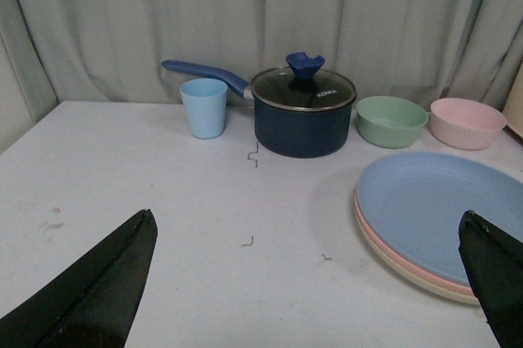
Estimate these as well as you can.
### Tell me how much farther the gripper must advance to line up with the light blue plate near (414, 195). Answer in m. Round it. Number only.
0.31

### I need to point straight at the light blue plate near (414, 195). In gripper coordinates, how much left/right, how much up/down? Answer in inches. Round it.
right: 7, then down: 10

